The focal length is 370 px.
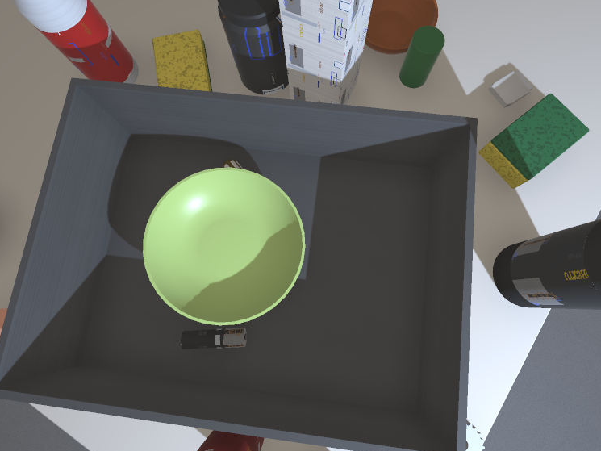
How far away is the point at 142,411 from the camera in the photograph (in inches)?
11.92

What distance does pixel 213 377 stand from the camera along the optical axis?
1.368 ft

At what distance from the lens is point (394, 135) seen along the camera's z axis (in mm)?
386

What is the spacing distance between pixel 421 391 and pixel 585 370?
3.996 feet

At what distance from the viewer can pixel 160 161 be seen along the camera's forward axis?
47.3 centimetres

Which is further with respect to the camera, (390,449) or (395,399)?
(395,399)

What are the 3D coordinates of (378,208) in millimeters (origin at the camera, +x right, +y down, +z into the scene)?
(97, -21, 450)

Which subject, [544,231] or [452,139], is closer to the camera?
[452,139]

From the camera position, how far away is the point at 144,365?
42.3 centimetres

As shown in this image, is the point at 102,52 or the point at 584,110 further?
the point at 584,110

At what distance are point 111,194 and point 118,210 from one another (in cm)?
2.3

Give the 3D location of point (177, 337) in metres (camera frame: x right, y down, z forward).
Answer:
(-0.143, 0.131, 0.428)

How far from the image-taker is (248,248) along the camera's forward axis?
43.0cm

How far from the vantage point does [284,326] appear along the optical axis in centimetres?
42.6

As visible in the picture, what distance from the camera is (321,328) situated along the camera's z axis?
423 mm

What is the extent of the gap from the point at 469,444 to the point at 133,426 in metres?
0.366

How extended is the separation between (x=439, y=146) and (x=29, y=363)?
1.520ft
